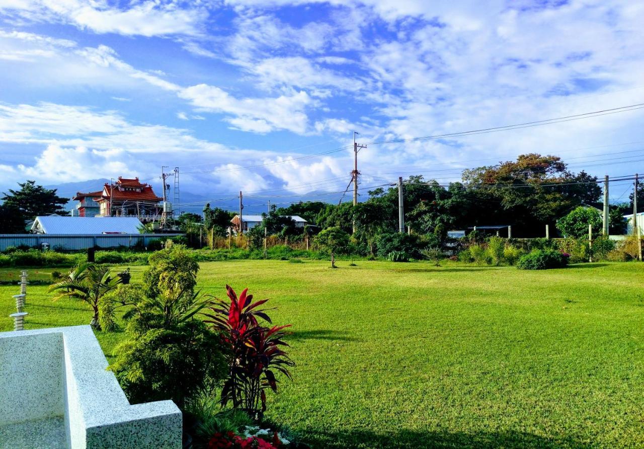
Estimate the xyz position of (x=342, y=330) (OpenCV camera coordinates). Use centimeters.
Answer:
(34, 175, 732)

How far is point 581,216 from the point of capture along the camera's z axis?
2608 cm

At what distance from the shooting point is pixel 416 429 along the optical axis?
149 inches

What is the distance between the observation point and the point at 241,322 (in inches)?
139

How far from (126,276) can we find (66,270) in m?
9.49

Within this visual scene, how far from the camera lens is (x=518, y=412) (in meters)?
4.12

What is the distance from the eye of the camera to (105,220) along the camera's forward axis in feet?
110

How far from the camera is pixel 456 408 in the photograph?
419cm

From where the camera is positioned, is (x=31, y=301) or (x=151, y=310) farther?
(x=31, y=301)

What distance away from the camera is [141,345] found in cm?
278

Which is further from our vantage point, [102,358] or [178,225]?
[178,225]

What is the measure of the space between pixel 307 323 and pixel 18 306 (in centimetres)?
469

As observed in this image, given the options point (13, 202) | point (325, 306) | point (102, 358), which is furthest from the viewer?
point (13, 202)

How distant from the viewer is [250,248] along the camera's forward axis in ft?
91.1

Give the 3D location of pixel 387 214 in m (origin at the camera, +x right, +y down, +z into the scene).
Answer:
(4.66, -0.70, 31.55)

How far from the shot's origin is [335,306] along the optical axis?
31.3 ft

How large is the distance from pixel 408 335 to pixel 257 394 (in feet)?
12.9

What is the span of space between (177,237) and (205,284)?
18205mm

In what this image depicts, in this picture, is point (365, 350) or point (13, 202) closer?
point (365, 350)

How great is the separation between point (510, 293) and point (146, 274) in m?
10.0

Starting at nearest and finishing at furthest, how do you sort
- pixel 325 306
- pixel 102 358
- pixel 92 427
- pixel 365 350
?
pixel 92 427, pixel 102 358, pixel 365 350, pixel 325 306

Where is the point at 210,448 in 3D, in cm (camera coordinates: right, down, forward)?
(-59, 119, 237)

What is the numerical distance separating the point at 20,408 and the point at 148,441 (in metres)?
2.13
